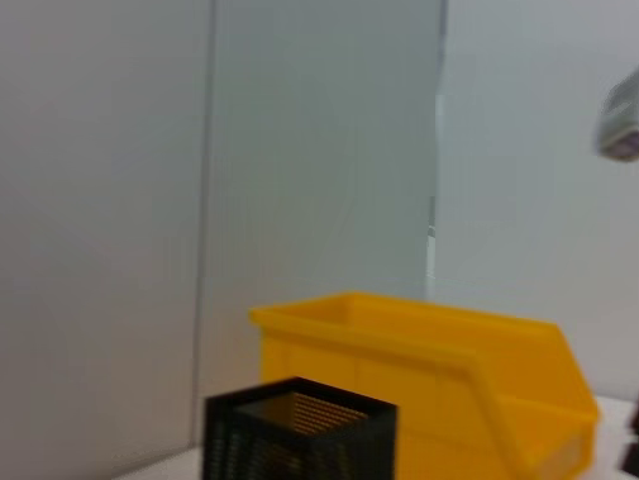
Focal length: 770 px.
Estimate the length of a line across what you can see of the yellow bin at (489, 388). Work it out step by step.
Actual size: about 23.2 cm
Opposite edges: (263, 368), (598, 419)
Size in pixels = sqrt((598 - 263)^2 + (419 - 368)^2) = 339 px
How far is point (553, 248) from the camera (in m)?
0.837
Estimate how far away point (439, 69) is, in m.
0.905
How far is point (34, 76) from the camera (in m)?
0.485
